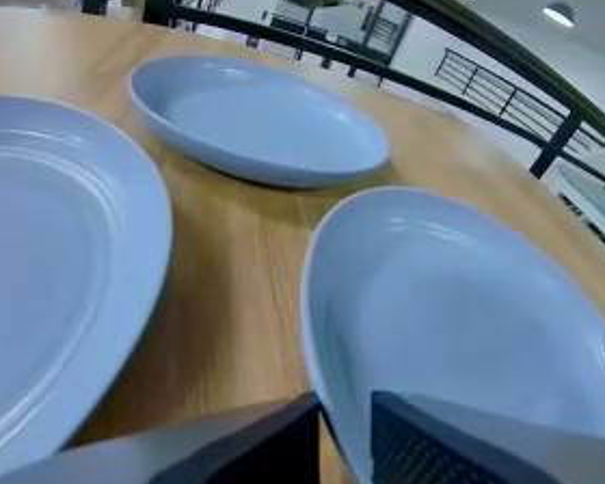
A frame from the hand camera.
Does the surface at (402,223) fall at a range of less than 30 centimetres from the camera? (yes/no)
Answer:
yes
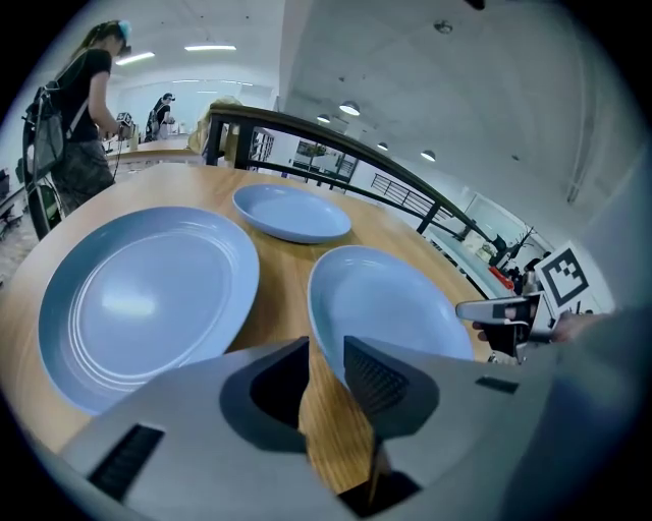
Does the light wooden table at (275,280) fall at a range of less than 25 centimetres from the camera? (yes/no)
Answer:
yes
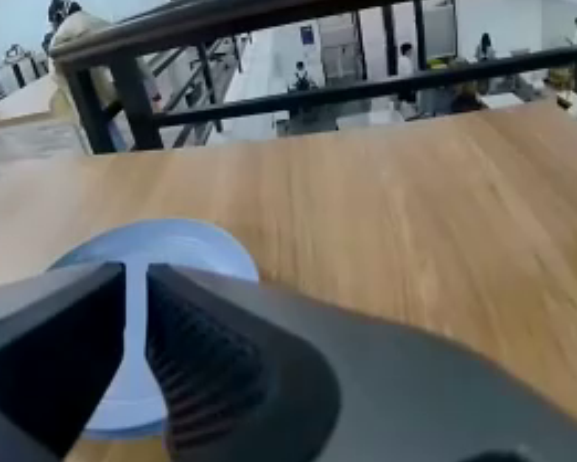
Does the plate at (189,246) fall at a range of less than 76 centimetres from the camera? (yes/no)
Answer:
yes
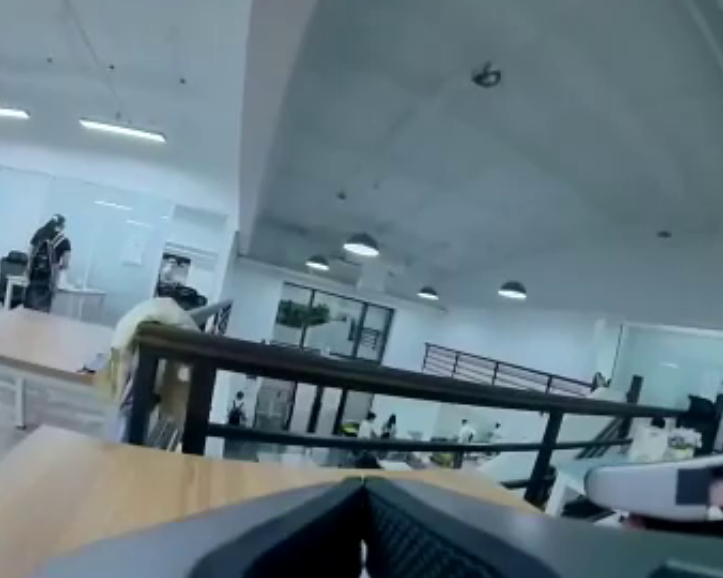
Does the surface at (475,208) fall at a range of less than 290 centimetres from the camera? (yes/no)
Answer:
no
